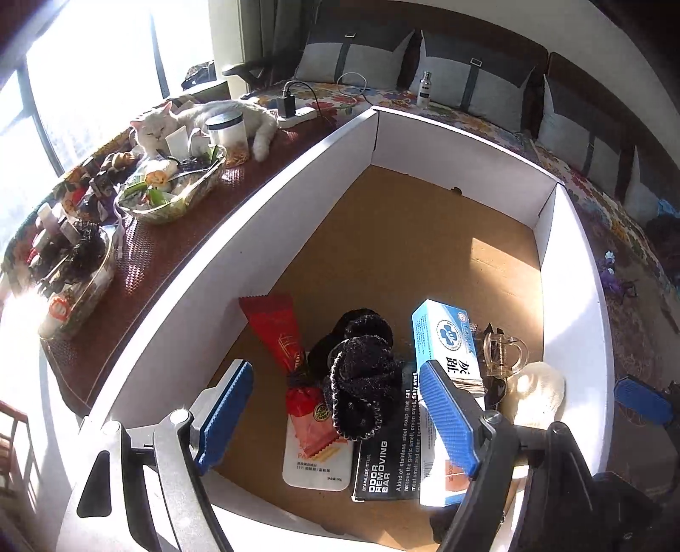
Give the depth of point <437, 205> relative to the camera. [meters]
It's 0.333 m away.
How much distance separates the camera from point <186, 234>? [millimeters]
Looks like 398 mm.
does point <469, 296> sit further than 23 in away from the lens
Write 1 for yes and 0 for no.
0
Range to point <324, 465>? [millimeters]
Roughly 155 mm.
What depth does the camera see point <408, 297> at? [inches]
It's roughly 9.9 in from the lens.
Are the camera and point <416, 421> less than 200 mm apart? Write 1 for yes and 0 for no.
1
